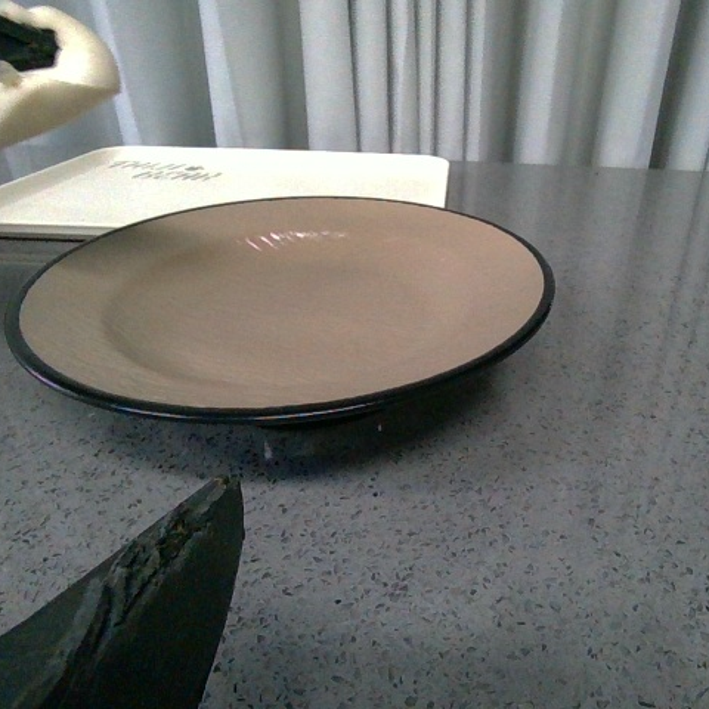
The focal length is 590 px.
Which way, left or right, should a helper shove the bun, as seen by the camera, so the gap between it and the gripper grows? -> left
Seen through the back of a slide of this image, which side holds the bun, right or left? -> right
